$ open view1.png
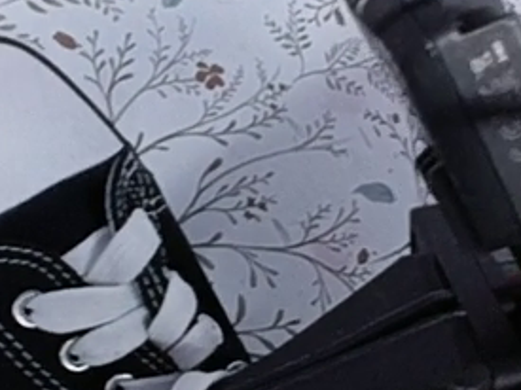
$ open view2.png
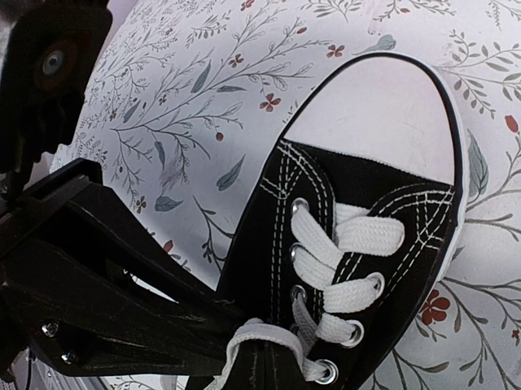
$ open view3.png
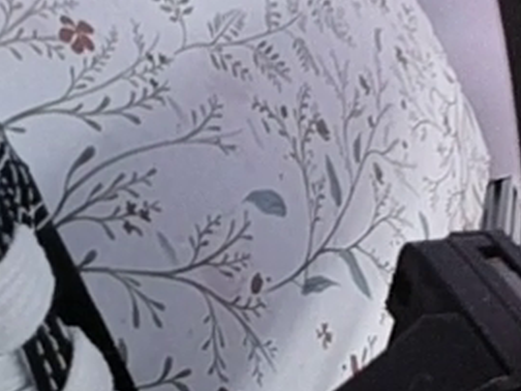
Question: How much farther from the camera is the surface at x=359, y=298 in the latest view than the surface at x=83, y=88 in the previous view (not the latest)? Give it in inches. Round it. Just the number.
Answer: 9

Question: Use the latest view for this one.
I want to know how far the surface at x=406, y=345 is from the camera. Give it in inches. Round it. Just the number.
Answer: 4

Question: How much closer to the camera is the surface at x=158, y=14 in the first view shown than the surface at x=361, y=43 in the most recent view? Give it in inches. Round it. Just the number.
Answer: 5

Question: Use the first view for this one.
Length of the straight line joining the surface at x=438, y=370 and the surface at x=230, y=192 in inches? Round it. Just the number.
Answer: 5

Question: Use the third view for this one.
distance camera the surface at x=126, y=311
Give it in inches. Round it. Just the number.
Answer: 7

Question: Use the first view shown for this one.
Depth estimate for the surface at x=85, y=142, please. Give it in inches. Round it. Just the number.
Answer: 7

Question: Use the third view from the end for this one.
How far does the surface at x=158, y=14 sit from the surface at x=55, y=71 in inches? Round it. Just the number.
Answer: 4

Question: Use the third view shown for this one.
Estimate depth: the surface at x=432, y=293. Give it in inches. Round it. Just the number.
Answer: 5

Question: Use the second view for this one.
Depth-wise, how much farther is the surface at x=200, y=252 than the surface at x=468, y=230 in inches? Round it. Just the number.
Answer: 3

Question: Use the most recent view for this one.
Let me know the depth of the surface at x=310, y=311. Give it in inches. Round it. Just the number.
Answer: 10

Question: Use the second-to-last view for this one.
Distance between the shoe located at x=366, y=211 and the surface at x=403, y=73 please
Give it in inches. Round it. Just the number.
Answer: 2

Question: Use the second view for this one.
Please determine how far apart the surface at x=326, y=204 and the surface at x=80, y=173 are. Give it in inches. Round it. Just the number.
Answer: 4

